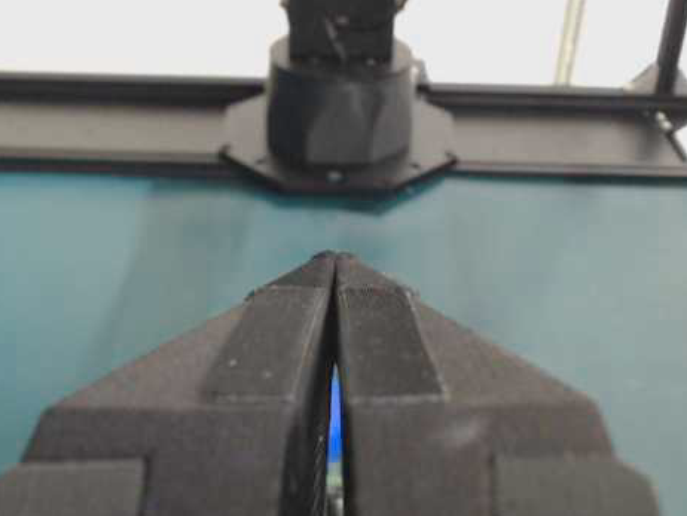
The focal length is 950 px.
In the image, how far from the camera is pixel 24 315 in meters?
0.653

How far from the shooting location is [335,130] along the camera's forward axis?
2.468 ft

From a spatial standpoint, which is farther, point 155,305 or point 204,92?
point 204,92

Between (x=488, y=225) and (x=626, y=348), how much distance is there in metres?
0.178

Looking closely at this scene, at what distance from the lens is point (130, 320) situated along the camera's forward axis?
0.647m

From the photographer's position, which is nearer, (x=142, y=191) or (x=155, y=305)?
(x=155, y=305)

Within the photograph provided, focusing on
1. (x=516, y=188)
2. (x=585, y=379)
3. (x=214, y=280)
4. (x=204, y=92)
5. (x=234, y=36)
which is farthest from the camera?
(x=234, y=36)

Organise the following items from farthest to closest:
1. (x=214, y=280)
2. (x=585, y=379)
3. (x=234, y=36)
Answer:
(x=234, y=36) > (x=214, y=280) > (x=585, y=379)

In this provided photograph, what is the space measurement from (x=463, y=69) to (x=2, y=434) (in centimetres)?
85.7

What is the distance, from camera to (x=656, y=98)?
0.960m

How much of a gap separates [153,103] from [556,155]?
412mm

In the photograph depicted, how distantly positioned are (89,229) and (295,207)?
0.543 ft

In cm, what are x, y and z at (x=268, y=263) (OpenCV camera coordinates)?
(-5.6, 0.4, 70.8)

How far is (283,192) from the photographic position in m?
0.790

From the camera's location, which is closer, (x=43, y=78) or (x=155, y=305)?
(x=155, y=305)

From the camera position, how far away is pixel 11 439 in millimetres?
547

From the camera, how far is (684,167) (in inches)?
32.51

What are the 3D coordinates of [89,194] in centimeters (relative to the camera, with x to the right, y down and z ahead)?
(-21.6, -5.5, 80.8)

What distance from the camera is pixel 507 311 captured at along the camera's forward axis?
0.654 metres

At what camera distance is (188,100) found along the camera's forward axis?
98.4cm

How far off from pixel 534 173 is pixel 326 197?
0.616 feet

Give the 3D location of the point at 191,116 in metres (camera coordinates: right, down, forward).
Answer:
(-0.153, -0.142, 0.949)

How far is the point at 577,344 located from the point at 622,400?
5.9cm
